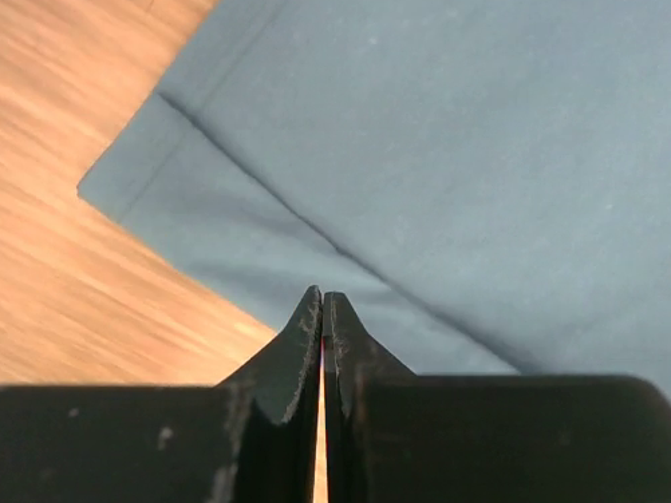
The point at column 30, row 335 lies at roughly 10.6 inches from the camera.
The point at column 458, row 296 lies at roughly 11.1 inches from the camera.
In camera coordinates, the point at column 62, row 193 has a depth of 9.9 inches.
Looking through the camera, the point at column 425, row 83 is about 9.9 inches away.
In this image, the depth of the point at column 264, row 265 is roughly 10.6 inches.
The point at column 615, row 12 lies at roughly 9.8 inches from the camera.
